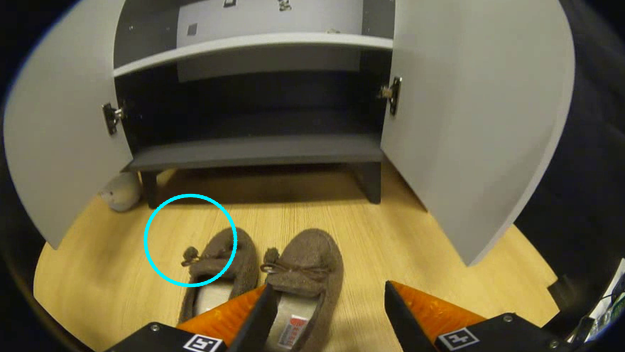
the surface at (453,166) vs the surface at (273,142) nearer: The surface at (453,166).
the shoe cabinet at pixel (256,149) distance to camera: 34 centimeters.
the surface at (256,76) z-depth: 52 centimeters.
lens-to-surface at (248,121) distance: 48 centimeters.
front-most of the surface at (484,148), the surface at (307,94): The surface at (484,148).
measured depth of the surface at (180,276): 24 centimeters.
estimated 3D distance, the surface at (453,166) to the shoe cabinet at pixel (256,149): 27 centimeters.
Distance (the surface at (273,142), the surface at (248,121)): 15 centimeters.
